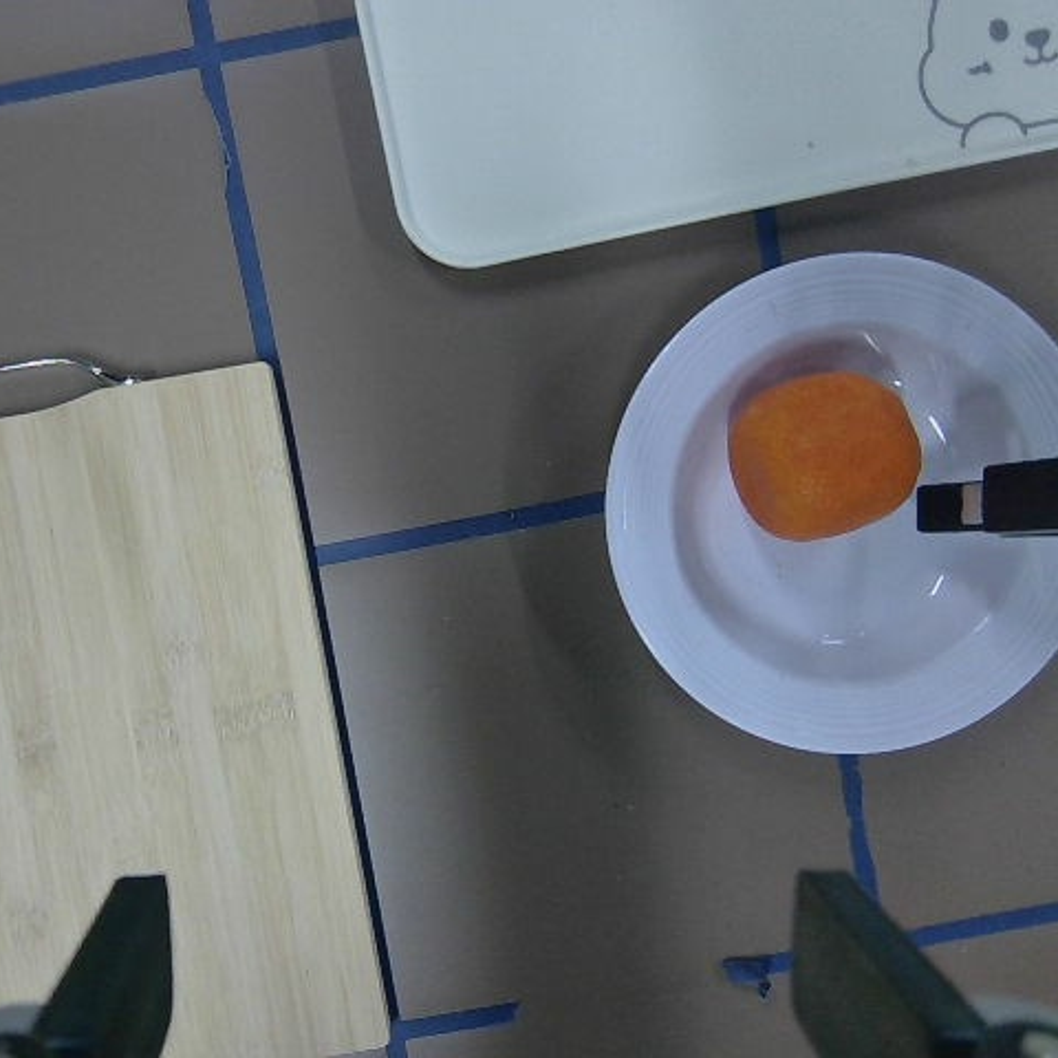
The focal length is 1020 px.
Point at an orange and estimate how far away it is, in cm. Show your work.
Location: (825, 450)
Endpoints: (798, 378), (849, 530)
Apparent size = sqrt((849 - 798)^2 + (530 - 378)^2) = 160 px
Actual size ≈ 6.8 cm
Distance from the camera = focal length * actual size / apparent size = 1020 * 6.8 / 160 = 43.4 cm
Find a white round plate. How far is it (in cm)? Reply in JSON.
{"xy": [880, 638], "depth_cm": 47.8}
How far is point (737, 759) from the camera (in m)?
0.495
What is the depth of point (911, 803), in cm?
49.6
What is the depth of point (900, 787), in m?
0.496
